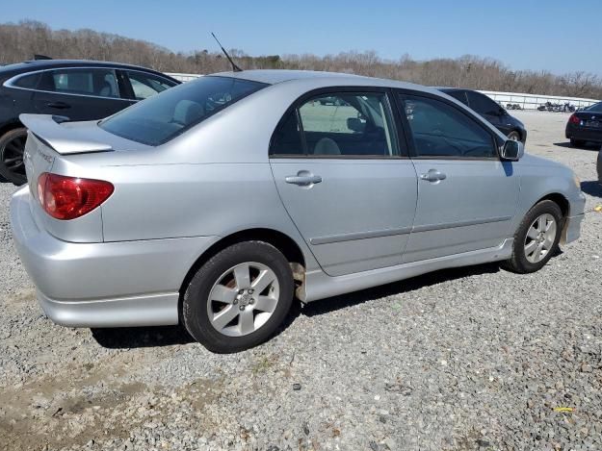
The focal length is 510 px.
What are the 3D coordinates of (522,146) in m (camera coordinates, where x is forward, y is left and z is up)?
(4.02, -1.76, 0.63)

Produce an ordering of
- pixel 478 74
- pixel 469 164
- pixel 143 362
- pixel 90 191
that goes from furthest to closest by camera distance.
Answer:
pixel 478 74, pixel 469 164, pixel 143 362, pixel 90 191

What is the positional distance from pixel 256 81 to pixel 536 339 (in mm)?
2529

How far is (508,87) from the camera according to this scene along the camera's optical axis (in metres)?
60.4

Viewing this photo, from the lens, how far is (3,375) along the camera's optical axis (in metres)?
2.72

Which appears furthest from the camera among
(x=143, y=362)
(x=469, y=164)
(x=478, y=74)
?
(x=478, y=74)

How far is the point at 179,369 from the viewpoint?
2.87 m

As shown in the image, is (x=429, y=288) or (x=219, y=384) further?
(x=429, y=288)

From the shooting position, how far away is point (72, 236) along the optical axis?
2446 mm

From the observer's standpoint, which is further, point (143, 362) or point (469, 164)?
point (469, 164)

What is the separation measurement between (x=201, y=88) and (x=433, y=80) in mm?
61554

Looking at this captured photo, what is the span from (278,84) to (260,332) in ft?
5.03

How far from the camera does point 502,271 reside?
4597mm

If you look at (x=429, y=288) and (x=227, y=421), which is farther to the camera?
(x=429, y=288)

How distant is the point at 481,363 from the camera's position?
10.1ft

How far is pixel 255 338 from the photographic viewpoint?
3.09 m

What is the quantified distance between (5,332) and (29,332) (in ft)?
0.46

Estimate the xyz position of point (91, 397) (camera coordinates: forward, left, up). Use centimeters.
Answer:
(260, 108, -89)

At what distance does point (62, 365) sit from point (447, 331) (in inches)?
95.4

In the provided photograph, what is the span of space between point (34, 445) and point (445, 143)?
3179mm

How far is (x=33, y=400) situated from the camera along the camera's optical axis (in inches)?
100

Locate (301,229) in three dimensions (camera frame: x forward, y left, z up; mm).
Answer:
(3037, -6, -23)

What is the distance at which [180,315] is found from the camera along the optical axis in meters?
2.98
